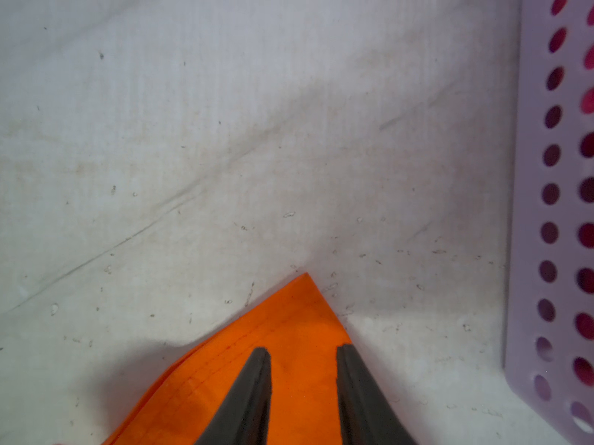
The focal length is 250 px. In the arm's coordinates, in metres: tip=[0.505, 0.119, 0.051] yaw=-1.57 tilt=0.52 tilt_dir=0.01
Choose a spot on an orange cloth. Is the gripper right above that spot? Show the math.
Orange cloth: at (292, 325)
Where the gripper would land: (304, 332)
Offset right in the picture ≈ -0.006 m
Offset up in the picture ≈ 0.004 m
Picture right, in the arm's axes = (cos(yaw), sin(yaw)) = (cos(-1.57), sin(-1.57)) = (0.001, -1.000)
Picture up, in the arm's axes = (-sin(yaw), cos(yaw)) = (1.000, 0.001)
Move = offset right * picture right + offset up * picture up = -0.006 * (0.001, -1.000) + 0.004 * (1.000, 0.001) = (0.004, 0.006) m
Target = tip + move = (0.505, 0.119) + (0.004, 0.006) = (0.509, 0.125) m
Distance to move = sqrt(0.004^2 + 0.006^2) = 0.007 m
Lined up (within 0.02 m)? 0.007 < 0.02, so yes
